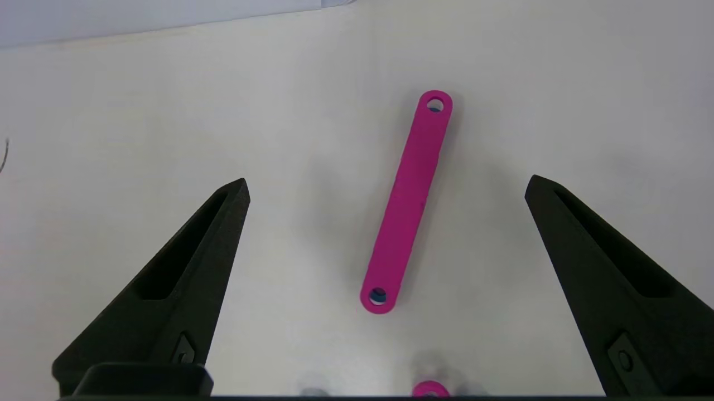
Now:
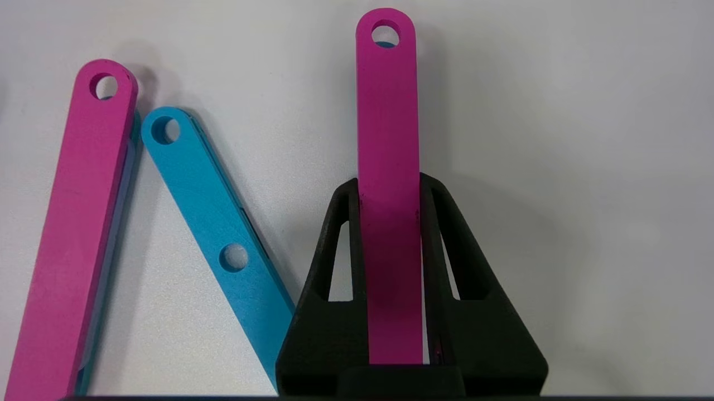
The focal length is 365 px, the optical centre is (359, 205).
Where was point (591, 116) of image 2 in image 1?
out of view
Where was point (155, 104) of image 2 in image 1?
[449, 390]
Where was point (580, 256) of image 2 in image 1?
out of view
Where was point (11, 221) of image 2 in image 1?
out of view
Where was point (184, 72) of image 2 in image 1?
[464, 363]
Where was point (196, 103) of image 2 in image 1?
[477, 384]
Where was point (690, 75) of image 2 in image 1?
out of view
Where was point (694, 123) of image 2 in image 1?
out of view
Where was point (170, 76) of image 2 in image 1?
[454, 367]
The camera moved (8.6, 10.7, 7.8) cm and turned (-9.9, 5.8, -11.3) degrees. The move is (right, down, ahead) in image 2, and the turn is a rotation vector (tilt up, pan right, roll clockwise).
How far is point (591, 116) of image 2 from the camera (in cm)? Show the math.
In image 1: out of view, so can't triangulate
Depth by eye ≈ 13.3 cm
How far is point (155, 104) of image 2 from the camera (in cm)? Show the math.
In image 1: (449, 390)
Lens distortion: small
Corrected for the turn = (449, 390) rotated by (9.9, -5.8, 11.3) degrees = (377, 324)
Shift in x = 377 − 155 = 222 px
Pixels from centre = 377 − 359 = 18 px
Depth = (focal length × move right − pixels from centre × move ahead) / shift = (365 × 8.6 − 18 × 7.8) / 222 = (3139 − 140.4) / 222 = 2998.6 / 222 = 13.5 cm
